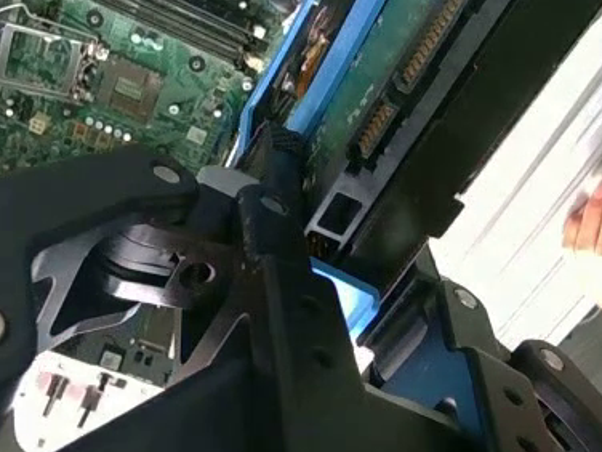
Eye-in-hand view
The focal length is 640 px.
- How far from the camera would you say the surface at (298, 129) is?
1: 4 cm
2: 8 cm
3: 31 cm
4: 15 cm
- 4: 15 cm
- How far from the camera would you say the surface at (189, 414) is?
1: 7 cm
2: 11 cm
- 1: 7 cm
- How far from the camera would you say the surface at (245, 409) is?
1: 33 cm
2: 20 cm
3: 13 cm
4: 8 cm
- 4: 8 cm
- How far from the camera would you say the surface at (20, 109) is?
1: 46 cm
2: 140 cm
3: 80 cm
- 1: 46 cm
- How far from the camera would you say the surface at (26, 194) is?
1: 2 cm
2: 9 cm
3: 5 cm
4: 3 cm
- 2: 9 cm
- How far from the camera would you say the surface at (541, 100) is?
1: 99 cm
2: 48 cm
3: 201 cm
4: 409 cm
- 2: 48 cm
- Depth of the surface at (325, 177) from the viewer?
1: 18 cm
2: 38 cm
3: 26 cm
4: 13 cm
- 4: 13 cm
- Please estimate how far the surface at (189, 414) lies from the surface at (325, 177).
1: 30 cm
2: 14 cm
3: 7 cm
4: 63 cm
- 3: 7 cm
